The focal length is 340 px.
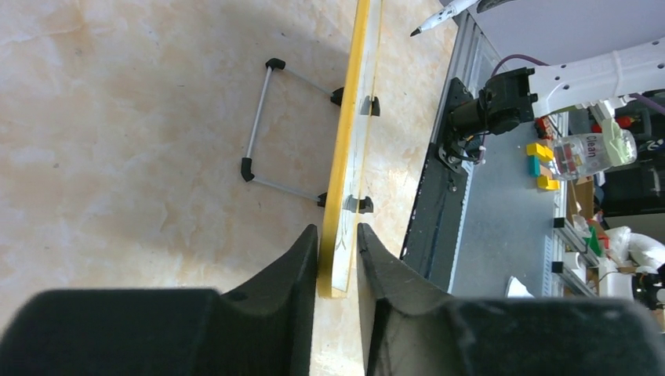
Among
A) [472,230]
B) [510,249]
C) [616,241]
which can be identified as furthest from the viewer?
[616,241]

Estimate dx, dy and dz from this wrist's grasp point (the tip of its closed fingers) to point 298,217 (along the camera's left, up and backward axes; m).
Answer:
(0.047, -0.015, -0.251)

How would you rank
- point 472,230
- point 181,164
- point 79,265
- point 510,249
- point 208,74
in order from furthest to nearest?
point 510,249
point 472,230
point 208,74
point 181,164
point 79,265

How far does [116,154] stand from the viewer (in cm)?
29.3

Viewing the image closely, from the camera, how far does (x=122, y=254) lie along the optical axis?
0.285 metres

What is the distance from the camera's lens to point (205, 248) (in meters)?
0.328

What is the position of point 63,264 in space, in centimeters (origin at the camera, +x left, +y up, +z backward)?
(21.3, -5.9, -25.9)

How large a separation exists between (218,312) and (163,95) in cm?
34.7

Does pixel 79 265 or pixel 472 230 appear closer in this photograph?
pixel 79 265

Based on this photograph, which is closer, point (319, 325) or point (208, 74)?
point (319, 325)

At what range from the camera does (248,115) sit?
38.0 cm

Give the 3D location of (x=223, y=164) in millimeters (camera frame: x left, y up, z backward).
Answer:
(120, 25, -353)

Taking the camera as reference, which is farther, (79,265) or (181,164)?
(181,164)

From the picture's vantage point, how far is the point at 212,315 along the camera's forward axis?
1.28 inches

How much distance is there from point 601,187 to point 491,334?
191.16 inches

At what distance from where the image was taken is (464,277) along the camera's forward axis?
591 millimetres

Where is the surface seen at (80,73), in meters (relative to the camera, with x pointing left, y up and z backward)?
(0.220, 0.098, -0.286)

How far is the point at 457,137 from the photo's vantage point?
629mm

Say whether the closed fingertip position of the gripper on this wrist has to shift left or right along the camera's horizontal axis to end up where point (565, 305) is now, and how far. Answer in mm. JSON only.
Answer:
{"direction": "right", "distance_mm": 22}

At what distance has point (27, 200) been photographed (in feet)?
0.827

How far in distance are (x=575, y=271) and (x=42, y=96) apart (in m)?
1.086

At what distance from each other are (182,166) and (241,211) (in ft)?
0.241

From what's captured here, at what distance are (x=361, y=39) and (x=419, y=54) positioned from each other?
508mm

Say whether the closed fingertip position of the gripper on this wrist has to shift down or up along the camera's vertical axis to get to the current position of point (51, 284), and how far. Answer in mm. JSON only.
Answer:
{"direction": "down", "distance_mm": 54}

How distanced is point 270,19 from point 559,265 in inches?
33.12

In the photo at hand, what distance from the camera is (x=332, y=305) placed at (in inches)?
16.29

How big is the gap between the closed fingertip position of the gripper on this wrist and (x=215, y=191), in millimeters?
231
